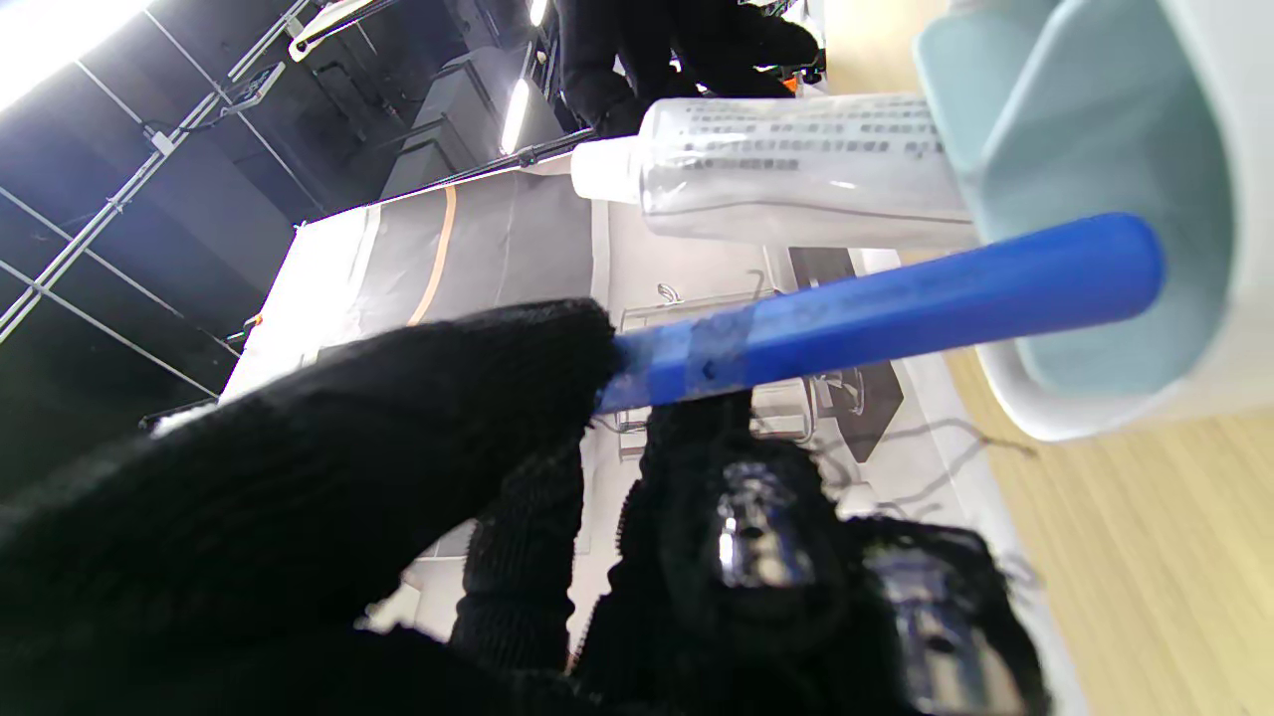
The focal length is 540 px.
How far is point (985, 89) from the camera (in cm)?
10.1
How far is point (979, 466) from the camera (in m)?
0.458
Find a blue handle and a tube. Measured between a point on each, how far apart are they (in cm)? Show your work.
Blue handle: at (875, 308), depth ≈ 8.7 cm
Tube: at (797, 168), depth ≈ 12.5 cm
Gap in the image plane ≈ 3.7 cm
Depth gap = 12.5 − 8.7 = 3.8 cm
Total distance = √(gap in the image plane² + depth gap²) = √(3.7² + 3.8²) = 5.3 cm
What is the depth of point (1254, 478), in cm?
18.8
